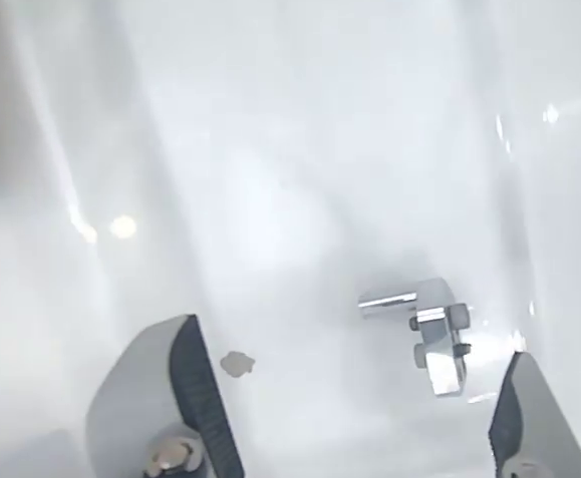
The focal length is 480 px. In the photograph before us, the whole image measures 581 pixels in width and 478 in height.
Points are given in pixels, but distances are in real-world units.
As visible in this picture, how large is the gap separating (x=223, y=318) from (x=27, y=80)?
113 millimetres

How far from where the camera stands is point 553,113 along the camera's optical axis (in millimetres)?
178

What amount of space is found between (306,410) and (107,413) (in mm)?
109

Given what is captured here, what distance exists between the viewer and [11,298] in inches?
6.98

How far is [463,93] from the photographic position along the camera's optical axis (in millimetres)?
183

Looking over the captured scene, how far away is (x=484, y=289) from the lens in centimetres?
18.3

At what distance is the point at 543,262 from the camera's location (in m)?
0.180

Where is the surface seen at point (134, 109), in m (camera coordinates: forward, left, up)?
(0.196, 0.057, 0.046)

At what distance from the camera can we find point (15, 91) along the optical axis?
0.201 m

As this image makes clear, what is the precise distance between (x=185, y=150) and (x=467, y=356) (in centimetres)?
13.5

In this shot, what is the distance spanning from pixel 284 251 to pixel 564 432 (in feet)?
0.397

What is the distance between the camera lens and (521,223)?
0.592 ft

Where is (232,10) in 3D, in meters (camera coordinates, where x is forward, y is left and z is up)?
(0.191, 0.020, 0.079)

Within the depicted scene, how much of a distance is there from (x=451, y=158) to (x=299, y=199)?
0.058 metres

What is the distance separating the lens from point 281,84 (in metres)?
0.190

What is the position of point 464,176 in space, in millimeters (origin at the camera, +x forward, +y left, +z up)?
(183, -64, 23)

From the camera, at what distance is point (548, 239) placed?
7.05 inches

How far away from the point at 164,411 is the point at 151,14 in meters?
0.151
